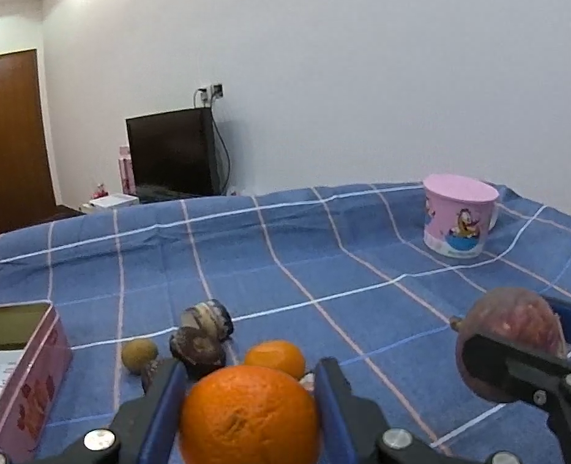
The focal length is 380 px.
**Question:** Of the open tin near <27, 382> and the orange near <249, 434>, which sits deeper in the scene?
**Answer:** open tin

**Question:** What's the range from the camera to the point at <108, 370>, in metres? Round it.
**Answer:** 0.25

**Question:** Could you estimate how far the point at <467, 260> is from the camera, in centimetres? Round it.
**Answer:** 43

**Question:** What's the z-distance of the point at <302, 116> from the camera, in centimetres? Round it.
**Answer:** 144

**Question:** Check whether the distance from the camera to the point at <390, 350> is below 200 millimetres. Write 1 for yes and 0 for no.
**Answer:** 0

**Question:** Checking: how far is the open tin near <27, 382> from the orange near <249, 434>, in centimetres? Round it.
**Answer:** 18

